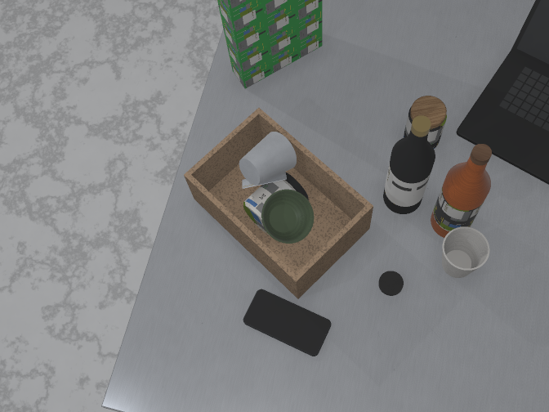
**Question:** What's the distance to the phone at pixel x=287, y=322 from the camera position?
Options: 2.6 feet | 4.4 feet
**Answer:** 4.4 feet

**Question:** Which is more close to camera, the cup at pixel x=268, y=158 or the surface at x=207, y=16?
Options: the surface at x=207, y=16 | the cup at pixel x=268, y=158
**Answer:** the cup at pixel x=268, y=158

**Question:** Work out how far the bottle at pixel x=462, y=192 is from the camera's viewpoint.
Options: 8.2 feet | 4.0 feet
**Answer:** 4.0 feet

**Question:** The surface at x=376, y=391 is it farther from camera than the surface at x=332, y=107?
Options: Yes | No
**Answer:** No

